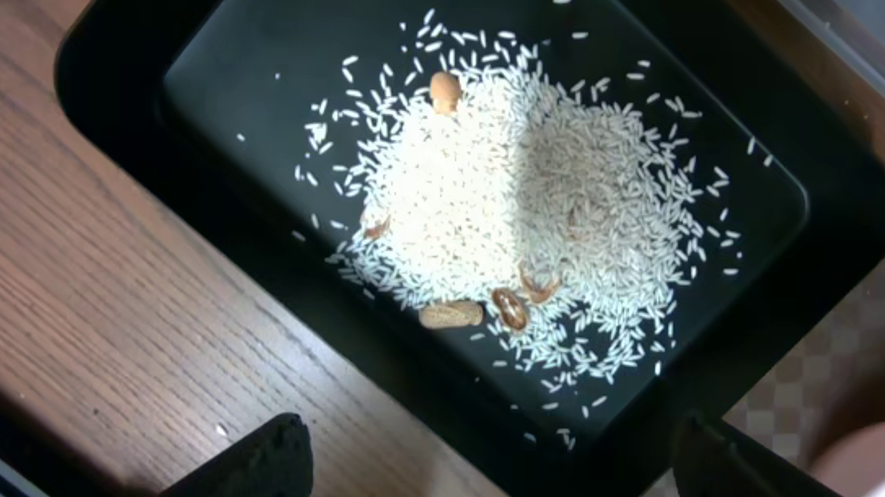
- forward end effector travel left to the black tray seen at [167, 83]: 16.0 cm
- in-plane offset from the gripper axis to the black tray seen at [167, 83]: 13.5 cm to the left and 3.9 cm up
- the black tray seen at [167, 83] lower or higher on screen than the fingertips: higher
